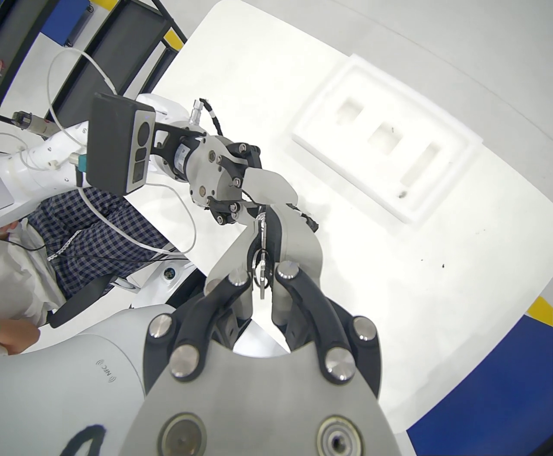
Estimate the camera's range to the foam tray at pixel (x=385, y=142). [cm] 40.8
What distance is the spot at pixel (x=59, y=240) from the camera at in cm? 62.4
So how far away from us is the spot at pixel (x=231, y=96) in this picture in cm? 49.8
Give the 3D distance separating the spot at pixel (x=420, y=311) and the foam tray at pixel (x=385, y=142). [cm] 36.0
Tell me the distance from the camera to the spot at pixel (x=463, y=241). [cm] 39.7
